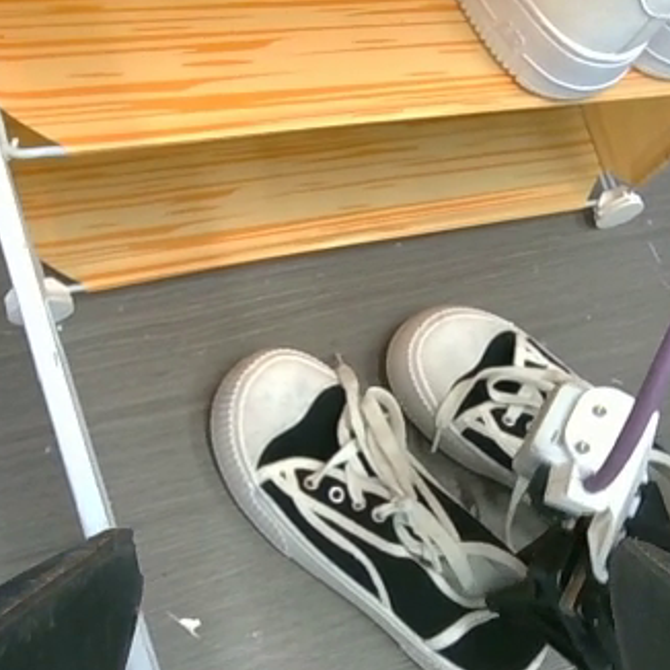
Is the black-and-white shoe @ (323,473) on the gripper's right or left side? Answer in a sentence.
Aligning the TCP with the black-and-white shoe @ (323,473) requires a shift to the left.

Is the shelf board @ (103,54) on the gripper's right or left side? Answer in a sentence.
Aligning the TCP with the shelf board @ (103,54) requires a shift to the left.

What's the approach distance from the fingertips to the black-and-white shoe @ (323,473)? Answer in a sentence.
Along the gripper's pointing direction, the black-and-white shoe @ (323,473) lies ahead of the fingertips by 20.2 cm.

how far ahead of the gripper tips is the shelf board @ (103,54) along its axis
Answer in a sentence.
Counting only the direction the gripper points, the shelf board @ (103,54) is ahead of the jaw tips by 27.6 cm.

